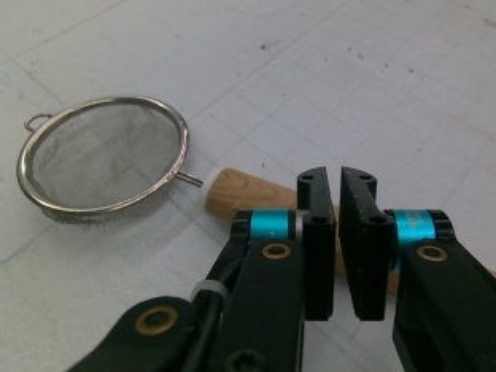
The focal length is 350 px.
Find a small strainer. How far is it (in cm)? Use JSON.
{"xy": [102, 155], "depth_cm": 16.7}
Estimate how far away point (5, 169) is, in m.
0.16
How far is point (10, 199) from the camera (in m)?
0.15
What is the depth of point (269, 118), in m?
0.18
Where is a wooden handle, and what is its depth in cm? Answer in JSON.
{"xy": [236, 191], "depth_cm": 13.7}
